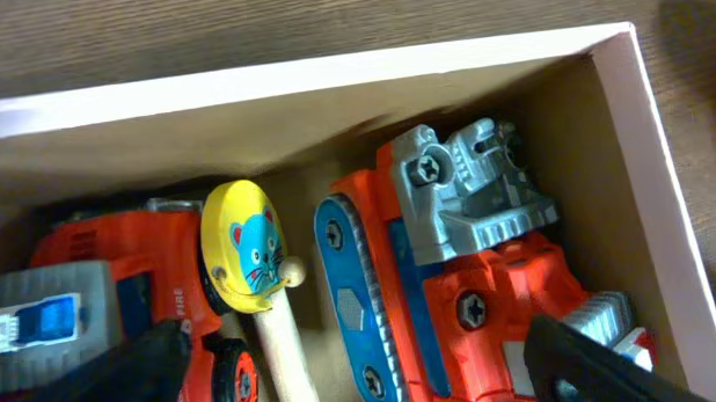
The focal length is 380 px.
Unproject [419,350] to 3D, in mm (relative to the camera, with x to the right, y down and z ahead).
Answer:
(20, 47, 118)

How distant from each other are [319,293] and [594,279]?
0.110m

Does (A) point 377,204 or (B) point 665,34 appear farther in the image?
(B) point 665,34

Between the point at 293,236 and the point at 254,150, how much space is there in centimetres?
6.2

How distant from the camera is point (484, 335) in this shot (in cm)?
10.9

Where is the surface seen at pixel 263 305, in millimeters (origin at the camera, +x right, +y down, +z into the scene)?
(-33, 37, 132)

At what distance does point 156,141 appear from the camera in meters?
0.096

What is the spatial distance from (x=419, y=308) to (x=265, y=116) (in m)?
0.073

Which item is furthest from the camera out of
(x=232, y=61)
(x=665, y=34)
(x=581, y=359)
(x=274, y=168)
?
(x=665, y=34)

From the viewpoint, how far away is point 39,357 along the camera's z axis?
0.091 m

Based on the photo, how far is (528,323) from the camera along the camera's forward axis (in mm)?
105

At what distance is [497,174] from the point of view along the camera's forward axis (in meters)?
0.123

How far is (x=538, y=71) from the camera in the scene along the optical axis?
0.342 ft

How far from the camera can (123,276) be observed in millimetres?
107

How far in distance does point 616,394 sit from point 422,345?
61 millimetres

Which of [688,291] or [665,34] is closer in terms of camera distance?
[688,291]

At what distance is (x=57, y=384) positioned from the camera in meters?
0.062

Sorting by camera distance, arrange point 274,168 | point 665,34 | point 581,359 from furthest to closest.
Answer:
point 665,34, point 274,168, point 581,359

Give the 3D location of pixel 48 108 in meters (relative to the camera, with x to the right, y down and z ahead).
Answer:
(-0.062, -0.019, 0.075)

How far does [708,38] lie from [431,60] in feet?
0.841

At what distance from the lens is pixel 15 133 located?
7.5cm

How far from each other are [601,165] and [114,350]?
13.0 cm

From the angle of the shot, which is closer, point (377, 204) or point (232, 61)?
point (377, 204)
